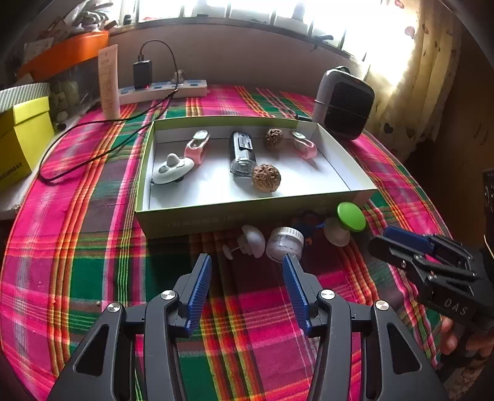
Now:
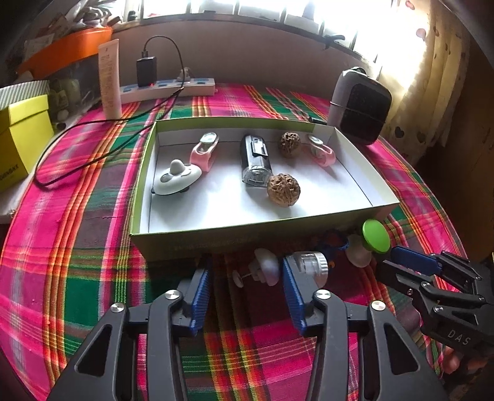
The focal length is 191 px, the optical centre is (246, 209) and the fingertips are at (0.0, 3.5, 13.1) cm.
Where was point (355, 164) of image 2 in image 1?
[336, 156]
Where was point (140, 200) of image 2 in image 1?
[142, 186]
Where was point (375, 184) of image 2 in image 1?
[355, 173]
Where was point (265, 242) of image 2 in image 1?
[250, 220]
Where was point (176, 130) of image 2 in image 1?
[172, 128]
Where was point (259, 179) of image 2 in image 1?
[245, 169]
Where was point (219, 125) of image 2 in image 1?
[210, 124]
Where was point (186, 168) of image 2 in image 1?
[180, 160]
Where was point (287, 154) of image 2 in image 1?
[272, 148]
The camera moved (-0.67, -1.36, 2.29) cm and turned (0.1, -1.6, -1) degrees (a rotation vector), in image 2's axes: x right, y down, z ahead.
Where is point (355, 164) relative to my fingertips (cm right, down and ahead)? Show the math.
Match in image 1: (336, 156)
Lens distortion: too large to triangulate
Estimated depth ≈ 21.3 cm
Right of the camera ≈ 14.1 cm
Down from the camera ≈ -5.8 cm
From the fingertips = (right, down, depth) - fingertips = (14.1, -5.8, 21.3) - (0.0, 3.5, 13.1) = (14.1, -9.3, 8.2) cm
If I closed now, would that point be between the fingertips? no
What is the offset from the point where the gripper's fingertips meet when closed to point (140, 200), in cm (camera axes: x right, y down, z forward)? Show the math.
Match in image 1: (142, 186)
Lens distortion: too large to triangulate
Estimated depth ≈ 11.7 cm
Right of the camera ≈ -7.4 cm
Down from the camera ≈ -0.7 cm
From the fingertips = (right, down, depth) - fingertips = (-7.4, -0.7, 11.7) - (0.0, 3.5, 13.1) = (-7.4, -4.2, -1.4) cm
If I closed now, would that point be between the fingertips? no
